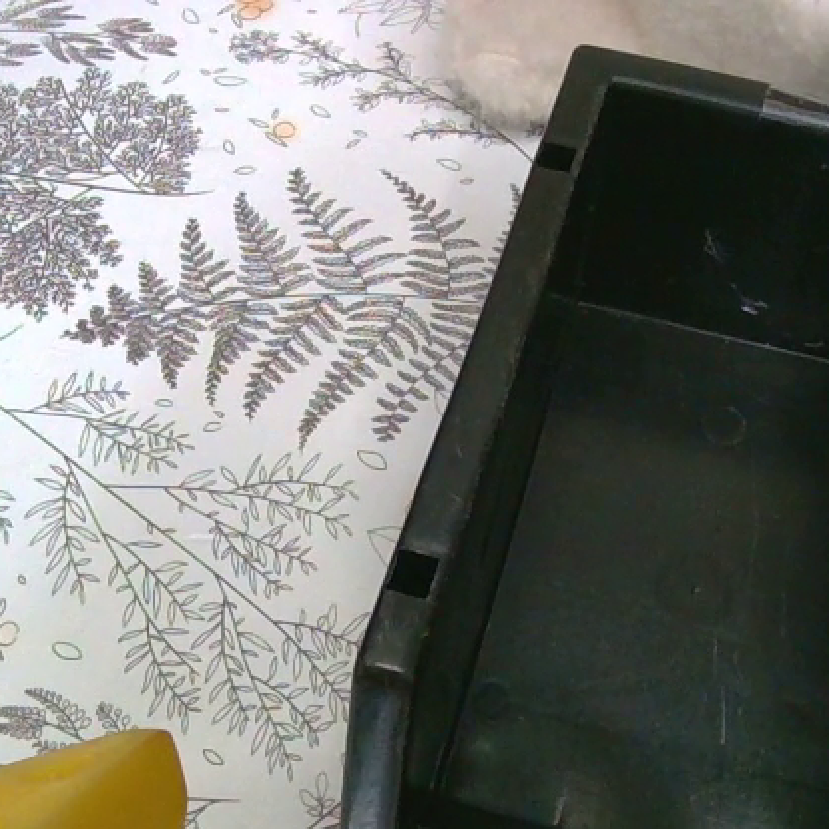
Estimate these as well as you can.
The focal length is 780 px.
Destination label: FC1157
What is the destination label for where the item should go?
The destination label is FC1157.
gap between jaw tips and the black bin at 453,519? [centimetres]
4.4 cm
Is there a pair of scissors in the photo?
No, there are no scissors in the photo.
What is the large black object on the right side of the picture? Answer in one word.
Bin
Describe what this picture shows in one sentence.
A black plastic bin sits on a white surface printed with ferns and leafy branches, with something pale and fluffy at the top and a yellow object at the lower left.
